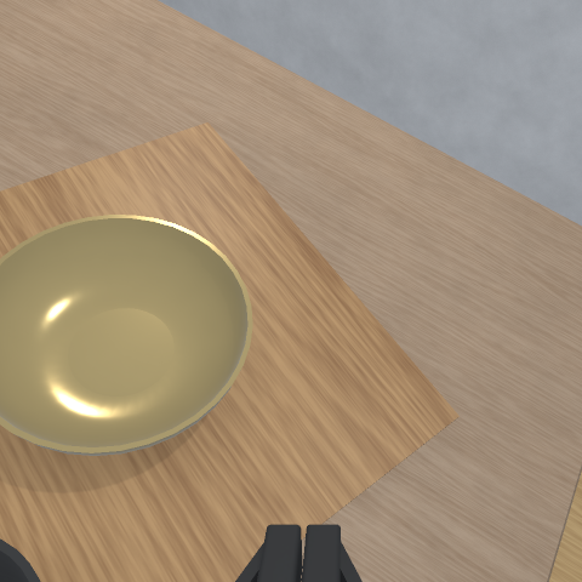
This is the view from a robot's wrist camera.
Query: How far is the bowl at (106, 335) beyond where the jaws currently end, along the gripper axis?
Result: 24.8 cm
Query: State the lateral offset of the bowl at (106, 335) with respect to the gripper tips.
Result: 14.6 cm to the left
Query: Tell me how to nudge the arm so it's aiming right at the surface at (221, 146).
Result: 9.8 cm to the left; 3.4 cm up
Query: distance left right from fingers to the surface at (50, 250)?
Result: 17.9 cm to the left
